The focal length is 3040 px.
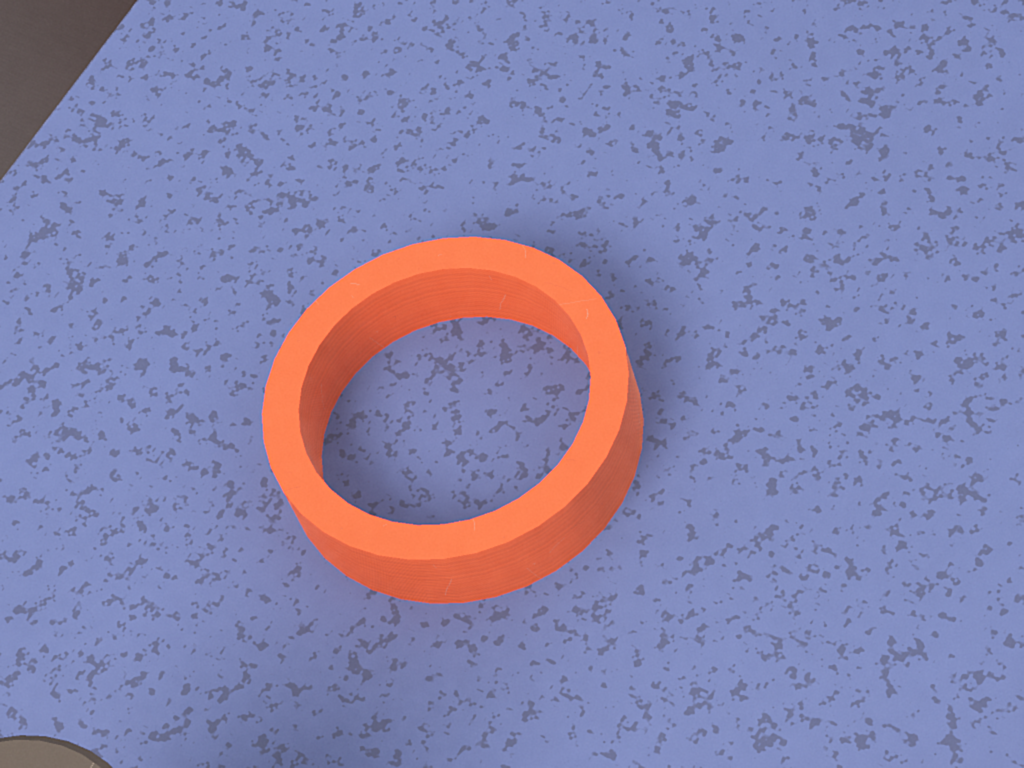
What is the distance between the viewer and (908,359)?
2.558ft

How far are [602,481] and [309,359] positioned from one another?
0.09m

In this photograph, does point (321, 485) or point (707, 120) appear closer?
point (321, 485)

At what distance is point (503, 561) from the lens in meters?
0.75

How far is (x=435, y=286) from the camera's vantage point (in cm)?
80.0

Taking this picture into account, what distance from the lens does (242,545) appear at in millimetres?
790

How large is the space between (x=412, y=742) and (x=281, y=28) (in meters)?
0.23

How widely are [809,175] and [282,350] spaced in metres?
0.15

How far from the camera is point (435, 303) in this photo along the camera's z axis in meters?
0.81

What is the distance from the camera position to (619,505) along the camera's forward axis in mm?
774

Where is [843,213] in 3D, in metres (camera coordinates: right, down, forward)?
(0.088, -0.045, 0.807)

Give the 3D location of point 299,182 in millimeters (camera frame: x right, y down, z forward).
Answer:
(-59, -56, 847)

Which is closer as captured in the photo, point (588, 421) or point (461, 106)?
point (588, 421)

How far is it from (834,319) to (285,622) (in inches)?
6.38

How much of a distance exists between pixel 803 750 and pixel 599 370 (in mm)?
110

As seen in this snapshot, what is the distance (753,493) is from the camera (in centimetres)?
76.9

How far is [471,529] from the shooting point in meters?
0.75

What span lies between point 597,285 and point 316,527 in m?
0.11

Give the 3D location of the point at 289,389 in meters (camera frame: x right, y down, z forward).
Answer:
(-0.057, 0.001, 0.783)

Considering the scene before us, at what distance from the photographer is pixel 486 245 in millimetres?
794
